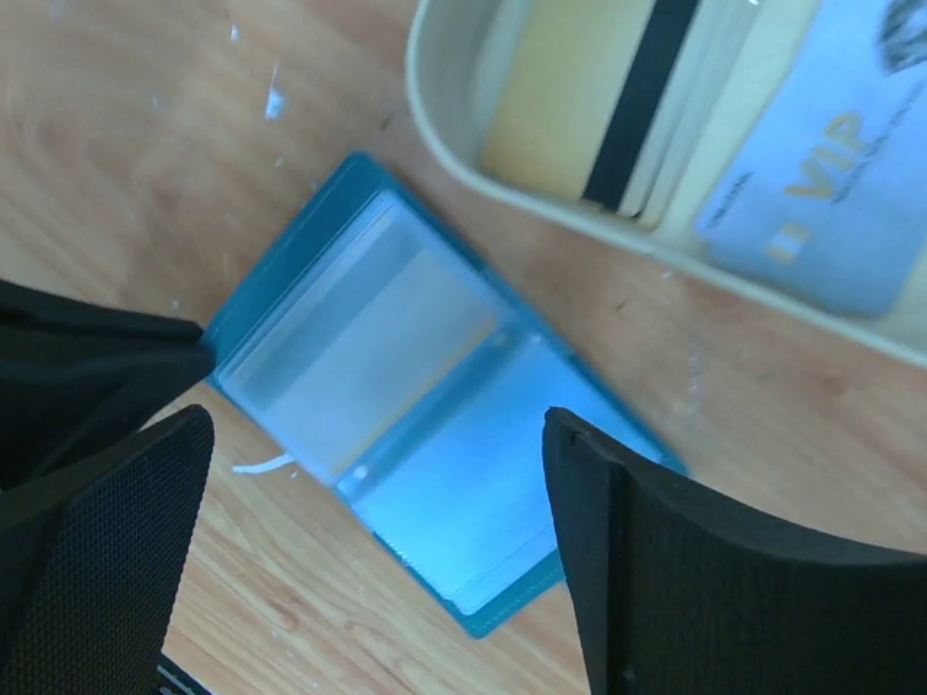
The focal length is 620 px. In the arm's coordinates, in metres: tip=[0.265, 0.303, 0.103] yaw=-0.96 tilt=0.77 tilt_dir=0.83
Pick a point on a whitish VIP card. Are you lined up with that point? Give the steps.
Whitish VIP card: at (821, 159)
Where the gripper would land if it went straight down: (426, 376)
Offset right in the picture ~ 0.120 m
Offset up in the picture ~ 0.070 m
Picture right, in the arm's axes = (cos(yaw), sin(yaw)) = (cos(-0.96), sin(-0.96)) = (0.574, -0.819)
Picture up, in the arm's axes = (-sin(yaw), cos(yaw)) = (0.819, 0.574)
Move = offset right * picture right + offset up * picture up = 0.120 * (0.574, -0.819) + 0.070 * (0.819, 0.574) = (0.126, -0.058) m
Target = tip + move = (0.265, 0.303) + (0.126, -0.058) = (0.391, 0.245) m
Distance to move = sqrt(0.126**2 + (-0.058)**2) = 0.139 m
Lined up (within 0.02 m)? 0.139 >= 0.02, so no
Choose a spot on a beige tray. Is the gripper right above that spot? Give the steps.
Beige tray: at (419, 73)
Where the gripper would land if it went straight down: (426, 376)
Offset right in the picture ~ 0.003 m
Offset up in the picture ~ 0.092 m
Picture right, in the arm's axes = (cos(yaw), sin(yaw)) = (cos(-0.96), sin(-0.96)) = (0.574, -0.819)
Picture up, in the arm's axes = (-sin(yaw), cos(yaw)) = (0.819, 0.574)
Move = offset right * picture right + offset up * picture up = 0.003 * (0.574, -0.819) + 0.092 * (0.819, 0.574) = (0.077, 0.050) m
Target = tip + move = (0.265, 0.303) + (0.077, 0.050) = (0.342, 0.353) m
Distance to move = sqrt(0.077**2 + 0.050**2) = 0.092 m
Lined up (within 0.02 m)? 0.092 >= 0.02, so no
